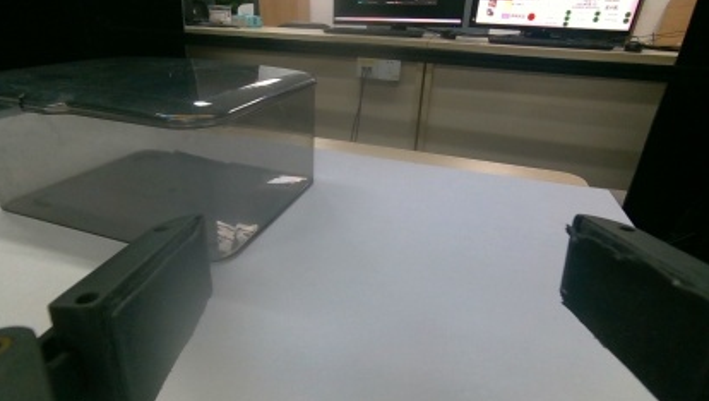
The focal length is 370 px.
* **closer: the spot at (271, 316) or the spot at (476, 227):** The spot at (271, 316)
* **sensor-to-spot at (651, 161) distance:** 104.0 cm
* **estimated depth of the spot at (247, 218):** 26.2 cm
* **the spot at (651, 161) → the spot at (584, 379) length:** 113.7 cm
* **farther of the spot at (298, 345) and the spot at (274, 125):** The spot at (274, 125)
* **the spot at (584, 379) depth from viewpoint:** 18.1 cm
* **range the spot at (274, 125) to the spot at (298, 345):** 15.7 cm
